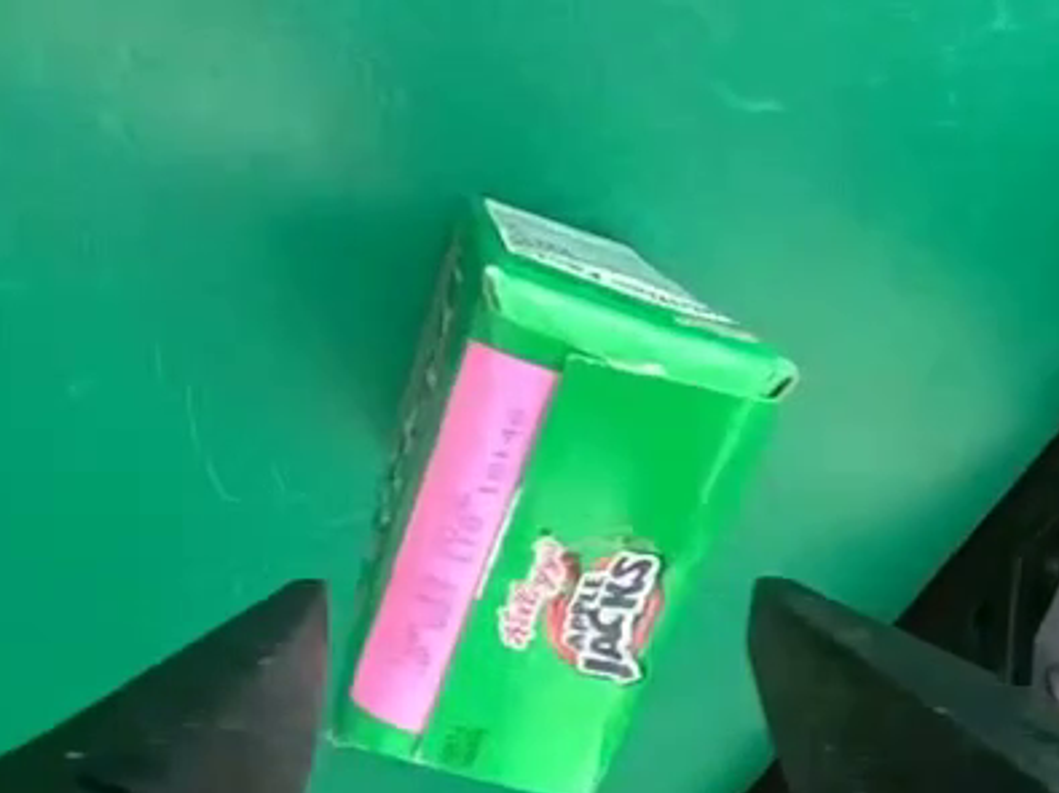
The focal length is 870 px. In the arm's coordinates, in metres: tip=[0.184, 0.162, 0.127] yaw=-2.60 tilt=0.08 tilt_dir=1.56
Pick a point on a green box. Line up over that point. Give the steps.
Green box: pixel (593, 392)
Spot straight below the gripper: (558, 608)
Offset right in the picture ≈ 0.003 m
Offset up in the picture ≈ 0.028 m
Picture right, in the arm's axes = (cos(yaw), sin(yaw)) = (cos(-2.60), sin(-2.60)) = (-0.857, -0.516)
Picture up, in the arm's axes = (-sin(yaw), cos(yaw)) = (0.516, -0.857)
Move = offset right · picture right + offset up · picture up = 0.003 · (-0.857, -0.516) + 0.028 · (0.516, -0.857) = (0.012, -0.026) m
New position = tip + move = (0.184, 0.162) + (0.012, -0.026) = (0.196, 0.136) m
Length of the move = √(0.012² + (-0.026)²) = 0.029 m
Lined up before moving (within 0.02 m)? 0.029 ≥ 0.02, so no
